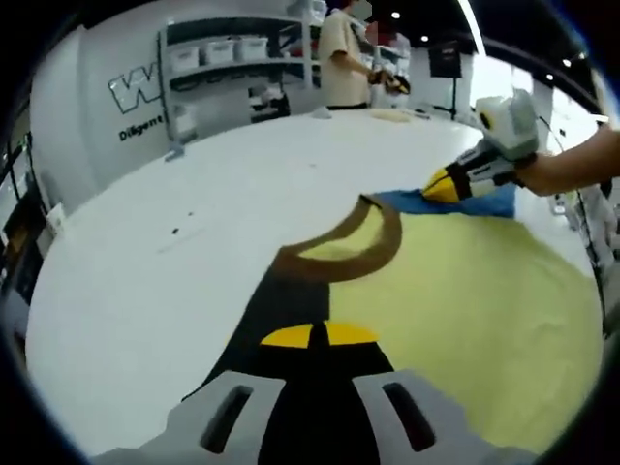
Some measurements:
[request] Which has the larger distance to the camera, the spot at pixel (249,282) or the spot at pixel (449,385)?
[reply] the spot at pixel (249,282)
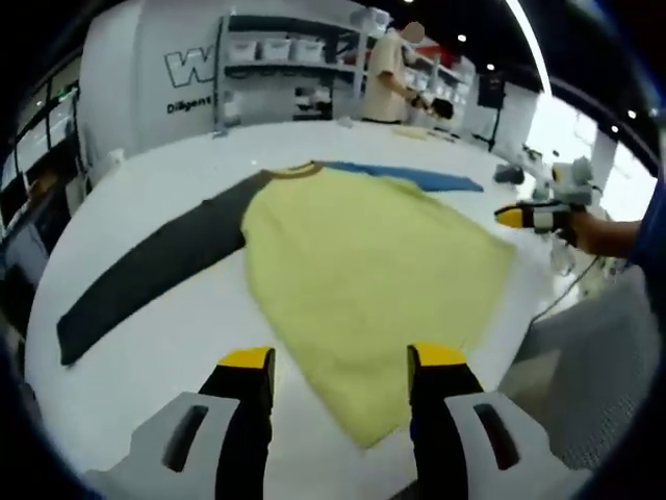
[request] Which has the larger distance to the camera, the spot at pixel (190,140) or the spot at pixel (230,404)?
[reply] the spot at pixel (190,140)
